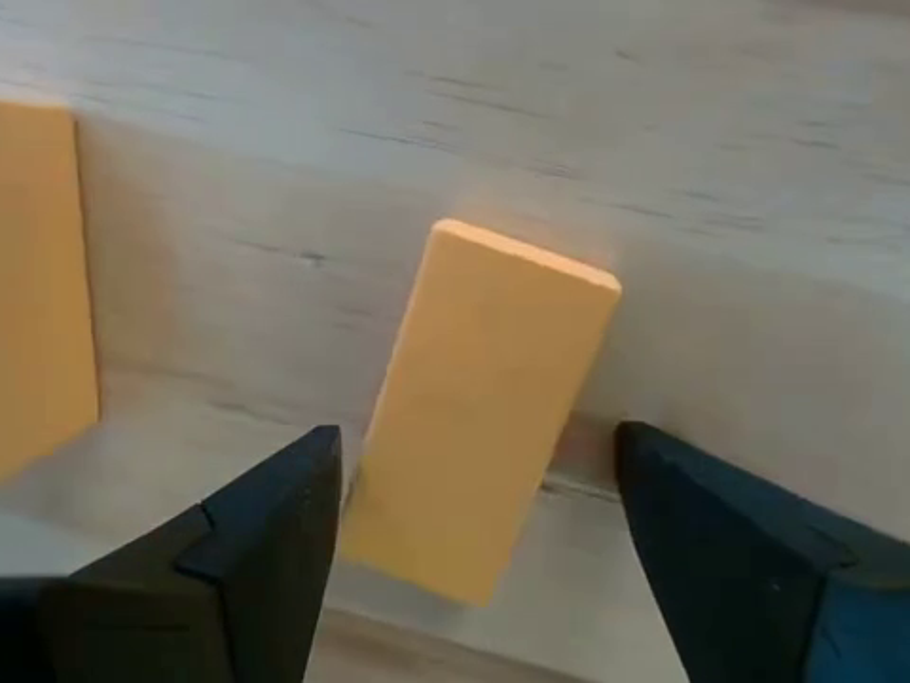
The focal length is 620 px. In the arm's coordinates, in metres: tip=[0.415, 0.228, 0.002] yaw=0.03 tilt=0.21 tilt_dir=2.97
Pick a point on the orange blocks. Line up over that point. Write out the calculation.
Orange blocks: pixel (478, 410)
Going straight down, the gripper lands at: (488, 449)
Gap right in the picture: about -0.001 m
Gap up in the picture: about 0.012 m
Picture right, in the arm's axes = (cos(yaw), sin(yaw)) = (cos(0.03), sin(0.03)) = (1.000, 0.030)
Picture up, in the arm's axes = (-sin(yaw), cos(yaw)) = (-0.030, 1.000)
Move = gap right * picture right + gap up * picture up = -0.001 * (1.000, 0.030) + 0.012 * (-0.030, 1.000) = (-0.001, 0.012) m
New position = tip + move = (0.415, 0.228) + (-0.001, 0.012) = (0.414, 0.240) m
Length of the move = sqrt((-0.001)^2 + 0.012^2) = 0.012 m
Lined up already (within 0.02 m)? 0.012 < 0.02, so yes
